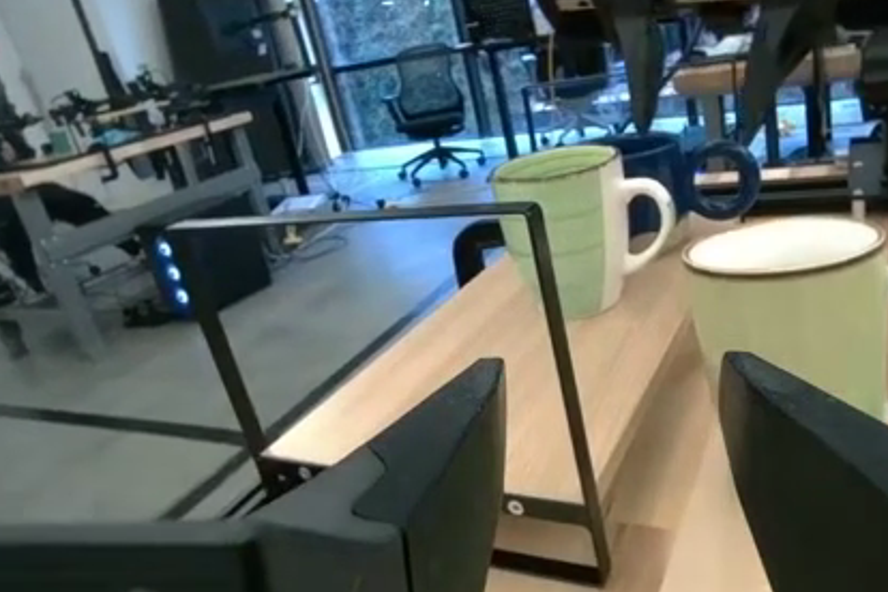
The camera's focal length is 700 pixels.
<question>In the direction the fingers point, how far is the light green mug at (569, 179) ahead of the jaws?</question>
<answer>33.2 centimetres</answer>
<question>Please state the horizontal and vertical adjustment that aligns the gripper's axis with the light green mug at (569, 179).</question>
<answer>right: 0.4 centimetres, down: 4.3 centimetres</answer>
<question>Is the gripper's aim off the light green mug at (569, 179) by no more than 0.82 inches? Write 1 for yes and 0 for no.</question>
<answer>0</answer>
